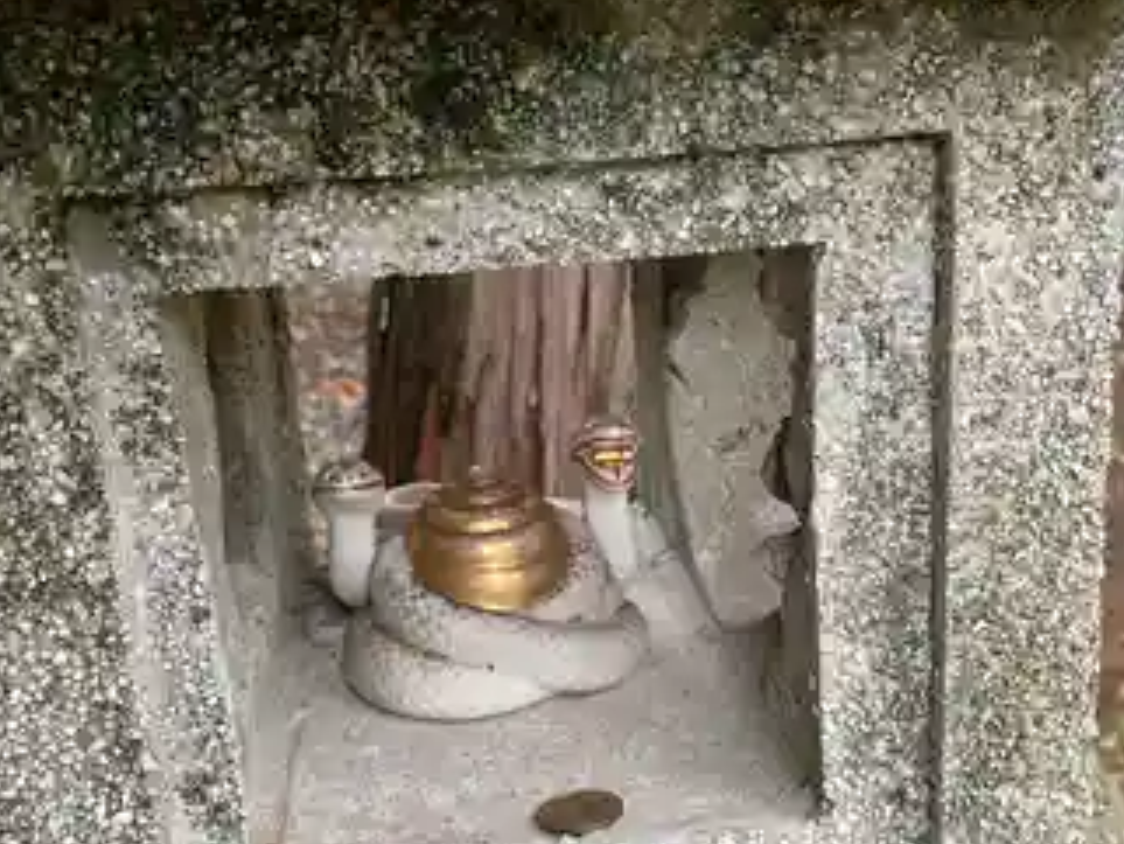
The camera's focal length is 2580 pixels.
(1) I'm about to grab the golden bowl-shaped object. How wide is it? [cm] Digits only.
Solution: 4.8
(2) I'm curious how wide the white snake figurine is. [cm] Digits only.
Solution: 8.4
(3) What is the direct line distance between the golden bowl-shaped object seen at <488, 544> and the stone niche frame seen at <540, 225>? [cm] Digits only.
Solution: 16.1
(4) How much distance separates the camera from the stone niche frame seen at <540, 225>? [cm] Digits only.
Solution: 61.5
